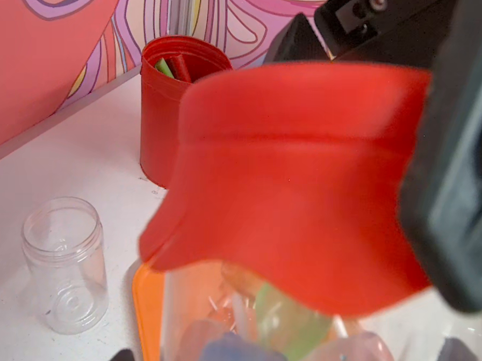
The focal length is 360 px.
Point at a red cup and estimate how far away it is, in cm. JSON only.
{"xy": [192, 58], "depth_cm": 46.8}
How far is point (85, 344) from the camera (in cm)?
32.6
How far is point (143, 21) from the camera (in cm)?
66.4
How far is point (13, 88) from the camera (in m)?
0.469
